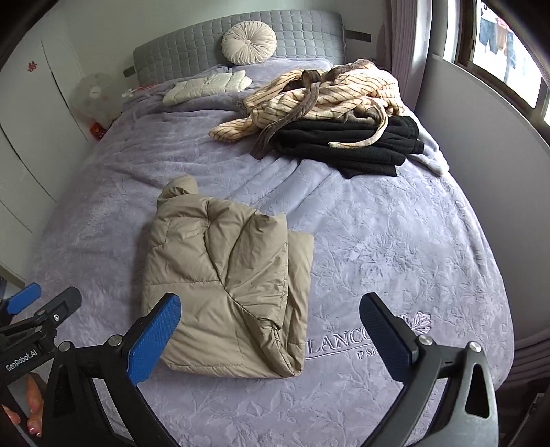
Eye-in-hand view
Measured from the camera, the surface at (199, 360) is 28.8 cm away.
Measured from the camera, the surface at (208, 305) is 32.8 cm away.
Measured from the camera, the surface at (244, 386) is 32.7 cm away.
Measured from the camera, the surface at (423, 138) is 62.7 cm away.
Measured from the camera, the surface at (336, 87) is 58.0 cm away.
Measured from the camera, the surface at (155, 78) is 119.3 cm away.
